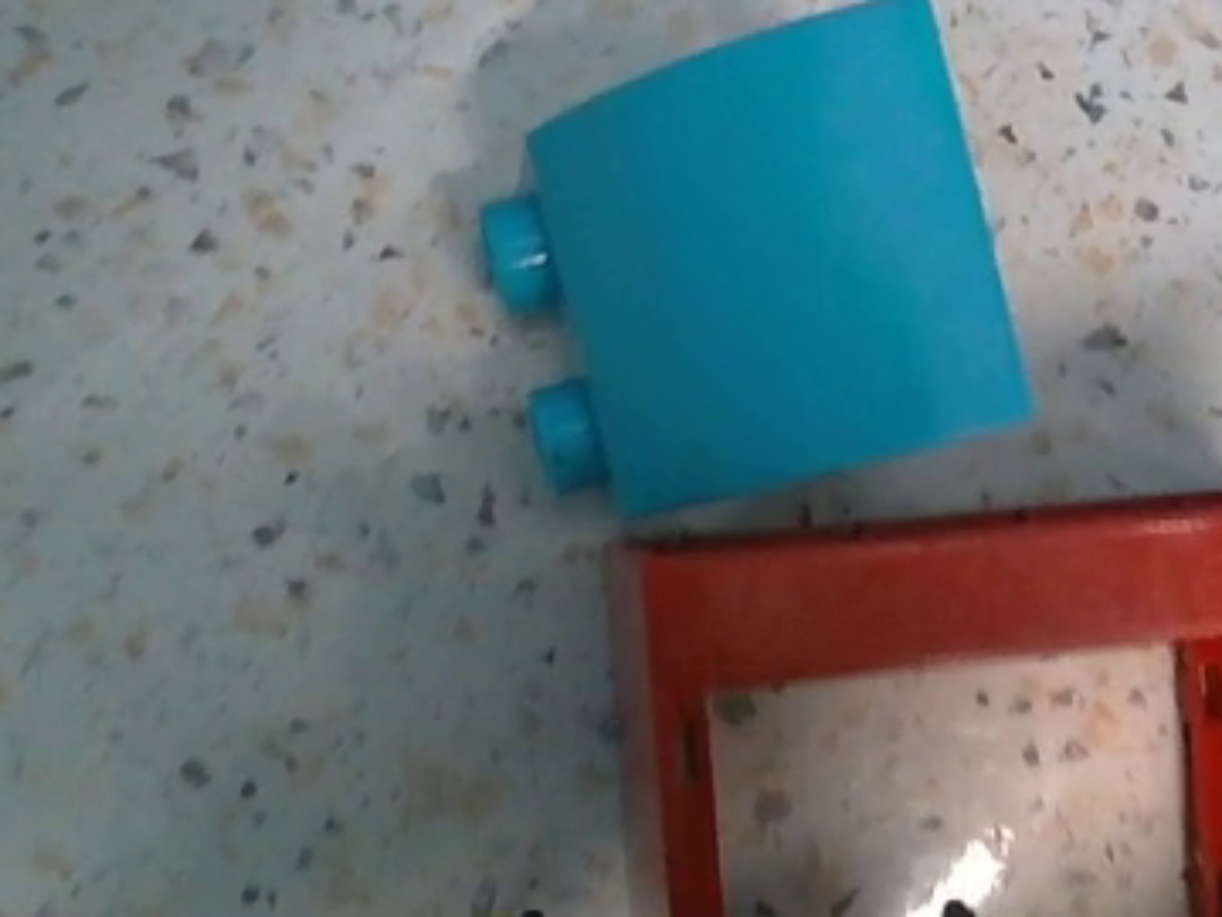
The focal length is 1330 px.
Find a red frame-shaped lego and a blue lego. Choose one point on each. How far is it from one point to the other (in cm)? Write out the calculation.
Red frame-shaped lego: pixel (1033, 572), depth ≈ 9.3 cm
Blue lego: pixel (765, 300), depth ≈ 9.5 cm
Gap across the image ≈ 2.7 cm
Depth gap = 9.5 - 9.3 = 0.2 cm
Distance = sqrt(gap across the image^2 + depth gap^2) = sqrt(2.7^2 + 0.2^2) = 2.7 cm
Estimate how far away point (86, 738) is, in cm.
11.1
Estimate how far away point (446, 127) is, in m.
0.12
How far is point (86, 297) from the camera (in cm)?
11.1
